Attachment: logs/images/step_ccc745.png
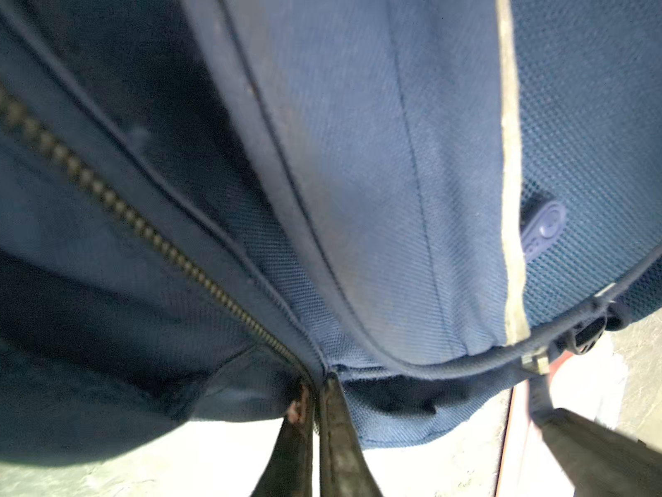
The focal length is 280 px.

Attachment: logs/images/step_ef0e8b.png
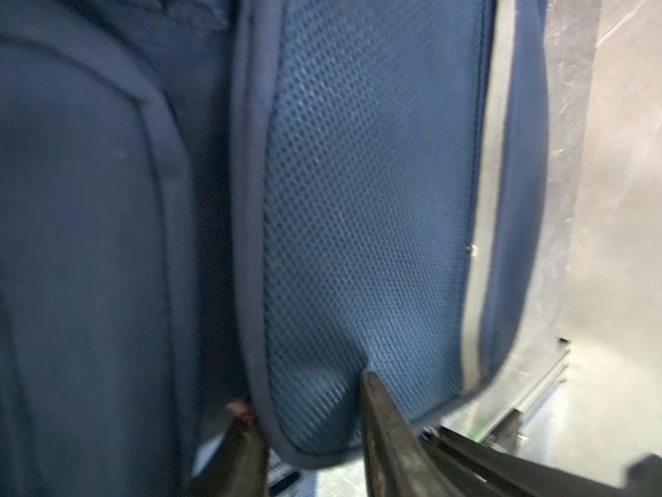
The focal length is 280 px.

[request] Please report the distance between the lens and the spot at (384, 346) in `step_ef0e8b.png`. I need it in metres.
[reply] 0.108 metres or so.
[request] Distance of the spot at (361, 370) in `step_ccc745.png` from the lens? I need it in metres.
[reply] Its depth is about 0.110 metres.
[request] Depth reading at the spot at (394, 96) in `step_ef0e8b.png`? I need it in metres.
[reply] Somewhere near 0.082 metres.
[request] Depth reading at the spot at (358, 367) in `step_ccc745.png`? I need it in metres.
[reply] I'd estimate 0.108 metres.
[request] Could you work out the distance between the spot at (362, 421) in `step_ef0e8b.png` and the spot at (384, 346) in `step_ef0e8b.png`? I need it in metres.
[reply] About 0.034 metres, straight-line.
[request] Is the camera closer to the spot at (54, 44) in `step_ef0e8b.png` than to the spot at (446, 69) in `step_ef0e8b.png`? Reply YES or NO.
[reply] YES
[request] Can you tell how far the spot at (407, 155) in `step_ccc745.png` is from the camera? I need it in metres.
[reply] Somewhere near 0.062 metres.
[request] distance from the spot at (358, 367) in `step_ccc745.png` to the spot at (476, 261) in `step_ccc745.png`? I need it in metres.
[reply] Around 0.056 metres.
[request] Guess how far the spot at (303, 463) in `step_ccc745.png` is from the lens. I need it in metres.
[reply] Estimated at 0.068 metres.
